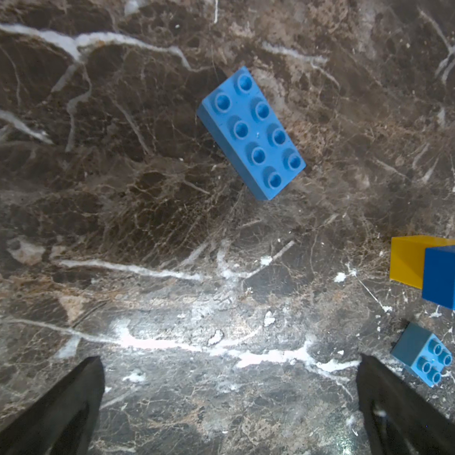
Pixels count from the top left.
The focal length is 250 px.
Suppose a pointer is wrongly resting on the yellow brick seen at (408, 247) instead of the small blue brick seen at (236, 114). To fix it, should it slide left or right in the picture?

left

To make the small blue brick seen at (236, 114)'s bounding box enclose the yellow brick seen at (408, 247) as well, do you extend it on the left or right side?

right

